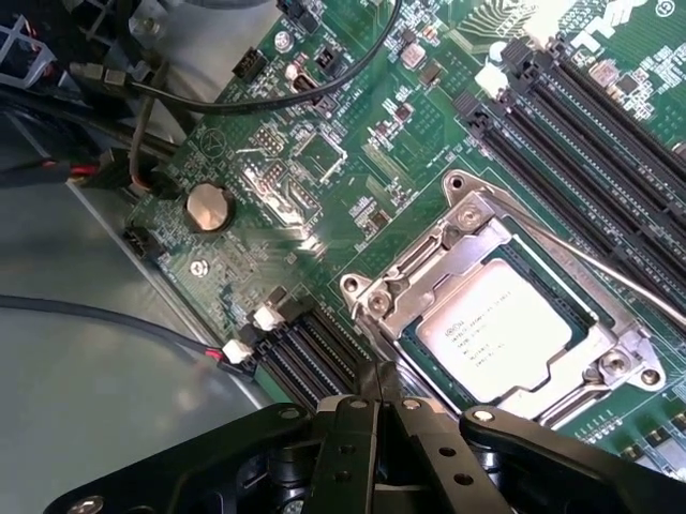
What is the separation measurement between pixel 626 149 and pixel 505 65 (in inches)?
1.93

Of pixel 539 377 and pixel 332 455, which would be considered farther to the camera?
pixel 539 377

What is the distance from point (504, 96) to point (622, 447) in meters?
0.129

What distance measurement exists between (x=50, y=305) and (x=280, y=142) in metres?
0.101

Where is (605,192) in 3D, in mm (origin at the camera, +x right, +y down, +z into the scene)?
(87, -23, 139)

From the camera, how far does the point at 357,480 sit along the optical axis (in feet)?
0.246

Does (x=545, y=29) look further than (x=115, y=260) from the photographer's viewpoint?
No

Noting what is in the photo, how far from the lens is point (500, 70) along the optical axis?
0.132 meters

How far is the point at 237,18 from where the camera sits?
0.613ft

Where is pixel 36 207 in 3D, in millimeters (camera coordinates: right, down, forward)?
(-123, -22, 168)

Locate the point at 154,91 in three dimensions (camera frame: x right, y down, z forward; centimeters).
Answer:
(-6.6, -6.0, 14.6)

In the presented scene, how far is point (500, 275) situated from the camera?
14.7cm

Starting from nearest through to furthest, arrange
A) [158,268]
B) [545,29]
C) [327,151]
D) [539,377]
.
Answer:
1. [545,29]
2. [539,377]
3. [327,151]
4. [158,268]

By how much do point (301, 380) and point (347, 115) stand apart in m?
0.110

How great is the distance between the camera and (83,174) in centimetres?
15.7

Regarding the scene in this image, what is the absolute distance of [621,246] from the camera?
0.139m

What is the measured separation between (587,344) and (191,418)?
140 mm

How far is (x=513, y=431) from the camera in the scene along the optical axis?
9.5cm

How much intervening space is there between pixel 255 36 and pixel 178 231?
93 millimetres

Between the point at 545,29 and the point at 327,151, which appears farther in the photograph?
the point at 327,151

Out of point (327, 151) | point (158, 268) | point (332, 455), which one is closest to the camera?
point (332, 455)

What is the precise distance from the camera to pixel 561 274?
0.478 feet

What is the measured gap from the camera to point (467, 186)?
0.502 ft
